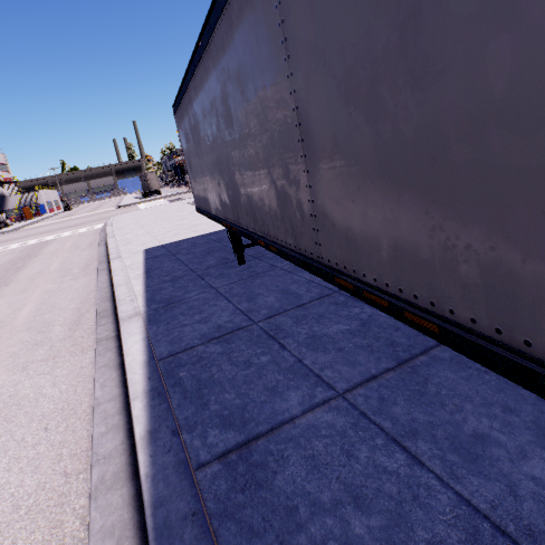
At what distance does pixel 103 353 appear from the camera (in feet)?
16.4

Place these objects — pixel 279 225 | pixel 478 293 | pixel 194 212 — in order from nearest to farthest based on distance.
pixel 478 293 → pixel 279 225 → pixel 194 212

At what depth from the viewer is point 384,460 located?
7.82 ft

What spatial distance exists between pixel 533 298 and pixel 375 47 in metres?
1.31

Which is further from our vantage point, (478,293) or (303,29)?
(303,29)

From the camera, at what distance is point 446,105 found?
143 cm

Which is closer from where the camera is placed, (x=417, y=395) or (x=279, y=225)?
(x=417, y=395)

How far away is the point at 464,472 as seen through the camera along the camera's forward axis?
2.22 m

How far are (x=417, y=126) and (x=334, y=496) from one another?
207cm

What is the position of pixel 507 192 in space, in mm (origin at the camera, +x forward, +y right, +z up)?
(1314, 851, 297)

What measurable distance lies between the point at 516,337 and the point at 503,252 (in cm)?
35

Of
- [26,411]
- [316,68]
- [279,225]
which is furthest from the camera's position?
[26,411]

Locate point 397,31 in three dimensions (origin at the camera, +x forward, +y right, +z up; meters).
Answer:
(1.53, 0.55, 1.08)

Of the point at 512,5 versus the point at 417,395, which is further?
the point at 417,395

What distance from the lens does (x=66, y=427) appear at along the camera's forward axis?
12.2ft

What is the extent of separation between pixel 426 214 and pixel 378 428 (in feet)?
5.34

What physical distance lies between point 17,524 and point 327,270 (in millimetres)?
2983

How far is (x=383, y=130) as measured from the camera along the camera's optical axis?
1810mm

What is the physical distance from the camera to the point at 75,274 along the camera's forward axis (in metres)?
10.7

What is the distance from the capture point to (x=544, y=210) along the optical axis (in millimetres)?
1218

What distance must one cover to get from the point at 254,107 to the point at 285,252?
150 centimetres

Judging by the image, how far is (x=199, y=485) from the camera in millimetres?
2451

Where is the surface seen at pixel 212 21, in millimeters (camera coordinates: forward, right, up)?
(3842, -692, 2899)
